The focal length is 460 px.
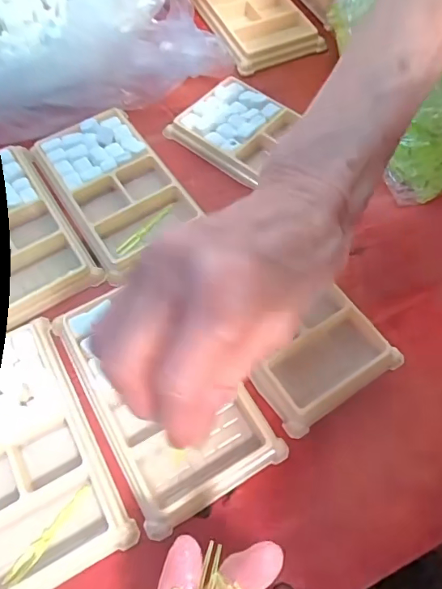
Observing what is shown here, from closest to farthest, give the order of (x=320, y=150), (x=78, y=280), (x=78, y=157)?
(x=320, y=150)
(x=78, y=280)
(x=78, y=157)

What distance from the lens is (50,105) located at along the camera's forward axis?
35.9 centimetres

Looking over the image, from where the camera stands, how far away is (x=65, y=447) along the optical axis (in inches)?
9.78

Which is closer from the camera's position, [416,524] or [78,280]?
[416,524]

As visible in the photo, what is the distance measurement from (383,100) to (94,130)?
0.750 feet

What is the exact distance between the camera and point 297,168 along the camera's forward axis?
0.197 meters

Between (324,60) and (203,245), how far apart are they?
1.089 ft

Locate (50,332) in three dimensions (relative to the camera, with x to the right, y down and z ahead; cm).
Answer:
(-10.3, 2.3, 28.2)

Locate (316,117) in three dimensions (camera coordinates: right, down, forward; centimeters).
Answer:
(4.2, -7.7, 20.3)

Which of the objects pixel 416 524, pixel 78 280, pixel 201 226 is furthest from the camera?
pixel 78 280

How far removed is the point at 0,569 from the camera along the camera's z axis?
224mm

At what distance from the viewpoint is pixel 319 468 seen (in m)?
0.244

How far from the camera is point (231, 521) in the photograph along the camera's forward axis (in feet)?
0.767

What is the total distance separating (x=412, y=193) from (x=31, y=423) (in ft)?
0.937

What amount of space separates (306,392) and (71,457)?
13.3 centimetres

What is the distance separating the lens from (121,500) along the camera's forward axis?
0.775ft

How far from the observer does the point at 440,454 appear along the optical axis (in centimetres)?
24.5

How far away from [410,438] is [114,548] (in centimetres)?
16.1

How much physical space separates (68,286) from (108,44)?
0.649ft

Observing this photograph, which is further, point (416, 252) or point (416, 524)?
point (416, 252)

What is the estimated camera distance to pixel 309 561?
224 mm

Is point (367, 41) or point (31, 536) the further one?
point (31, 536)

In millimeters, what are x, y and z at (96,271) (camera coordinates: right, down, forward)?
(-79, -15, 296)
